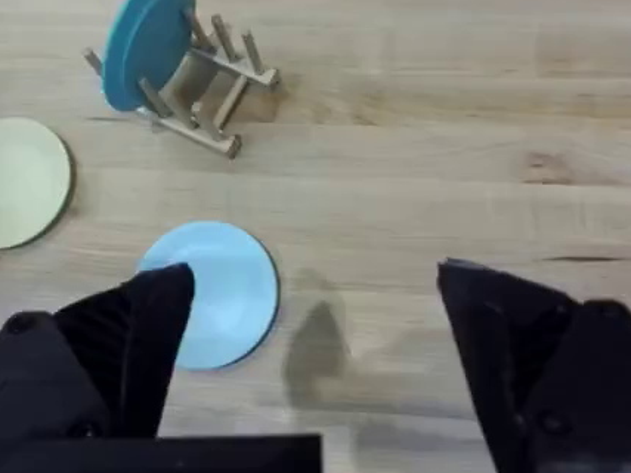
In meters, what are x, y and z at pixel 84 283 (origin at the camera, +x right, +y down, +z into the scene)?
(-0.186, 0.038, 0.435)

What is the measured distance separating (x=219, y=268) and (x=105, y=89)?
154mm

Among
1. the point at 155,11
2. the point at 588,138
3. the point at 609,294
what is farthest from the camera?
the point at 588,138

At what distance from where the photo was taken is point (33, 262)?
1.453ft

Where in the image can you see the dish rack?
[203,95]

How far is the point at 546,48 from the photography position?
44.6 cm

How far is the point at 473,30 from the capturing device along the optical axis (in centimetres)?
45.5

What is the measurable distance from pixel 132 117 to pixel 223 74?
0.087m

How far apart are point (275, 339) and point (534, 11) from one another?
346mm

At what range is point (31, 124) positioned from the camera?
0.469 m

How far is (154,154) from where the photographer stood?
0.455 metres

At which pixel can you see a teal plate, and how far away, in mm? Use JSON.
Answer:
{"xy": [148, 37], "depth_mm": 377}

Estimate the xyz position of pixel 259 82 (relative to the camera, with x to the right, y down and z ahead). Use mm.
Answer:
(-47, -128, 446)

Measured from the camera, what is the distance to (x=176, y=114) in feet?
1.450

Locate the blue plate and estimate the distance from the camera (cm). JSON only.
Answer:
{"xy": [209, 294], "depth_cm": 41.9}

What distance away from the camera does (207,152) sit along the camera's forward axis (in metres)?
0.451

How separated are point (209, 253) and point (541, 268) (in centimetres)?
25.5

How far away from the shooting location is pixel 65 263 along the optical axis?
17.34 inches

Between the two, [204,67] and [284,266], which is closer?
[284,266]
